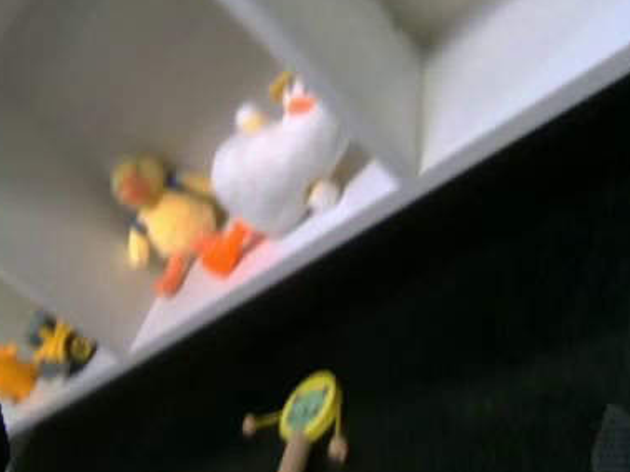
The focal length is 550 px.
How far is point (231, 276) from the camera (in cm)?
42.1
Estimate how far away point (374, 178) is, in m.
0.339
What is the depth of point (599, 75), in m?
0.245
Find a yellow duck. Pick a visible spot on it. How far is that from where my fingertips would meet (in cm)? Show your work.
Where the fingertips would meet: pixel (268, 410), depth ≈ 9.9 cm
Yellow duck: pixel (167, 196), depth ≈ 50.9 cm
Forward = object depth - fingertip depth = 50.9 - 9.9 = 41.0 cm
Right of the fingertips ≈ -9.3 cm
Down from the fingertips ≈ -7.3 cm
Distance = √(forward² + right² + down²) = √(41.0² + (-9.3)² + (-7.3)²) = 42.7 cm
